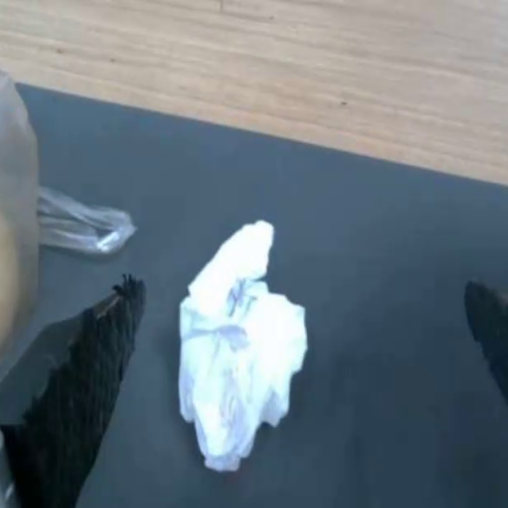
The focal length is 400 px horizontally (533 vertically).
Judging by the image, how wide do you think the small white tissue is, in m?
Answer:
0.047 meters
